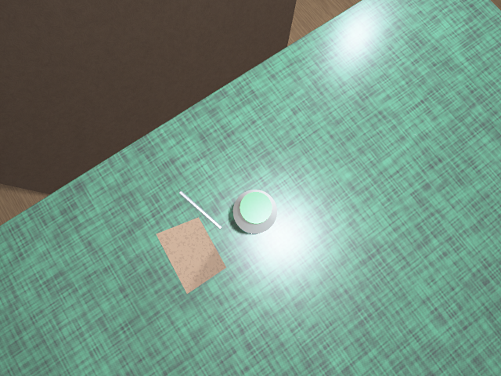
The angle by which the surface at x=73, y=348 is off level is 0°.
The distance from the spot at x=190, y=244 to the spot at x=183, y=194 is 7 cm.
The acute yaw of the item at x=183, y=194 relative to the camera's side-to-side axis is 40°.
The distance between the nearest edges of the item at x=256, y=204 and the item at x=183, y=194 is 2 cm.
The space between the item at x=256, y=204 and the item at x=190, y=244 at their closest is 4 cm.
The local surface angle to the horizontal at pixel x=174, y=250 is 48°.
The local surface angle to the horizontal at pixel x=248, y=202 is 0°.
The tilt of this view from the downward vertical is 11°.
